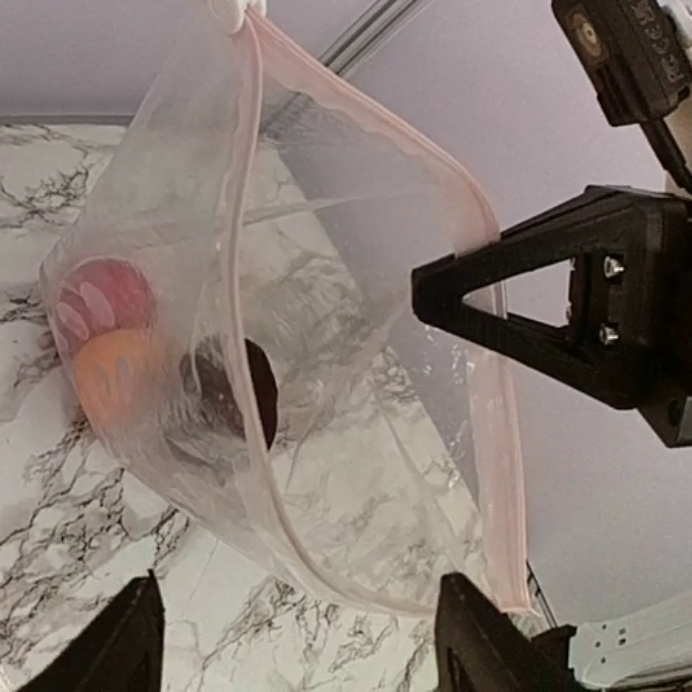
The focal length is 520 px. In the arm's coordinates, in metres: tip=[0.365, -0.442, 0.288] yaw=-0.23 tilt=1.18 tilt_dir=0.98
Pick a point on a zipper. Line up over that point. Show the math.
Zipper: at (504, 459)
Spot straight below the gripper: (17, 613)
Offset right in the picture ≈ 0.096 m
Offset up in the picture ≈ 0.051 m
Picture right, in the arm's axes = (cos(yaw), sin(yaw)) = (cos(-0.23), sin(-0.23)) = (0.974, -0.228)
Picture up, in the arm's axes = (-sin(yaw), cos(yaw)) = (0.228, 0.974)
Move = offset right · picture right + offset up · picture up = 0.096 · (0.974, -0.228) + 0.051 · (0.228, 0.974) = (0.105, 0.028) m
Target = tip + move = (0.365, -0.442) + (0.105, 0.028) = (0.470, -0.414) m
Distance to move = √(0.105² + 0.028²) = 0.109 m
Lined up to begin with (within 0.02 m)? 0.109 ≥ 0.02, so no
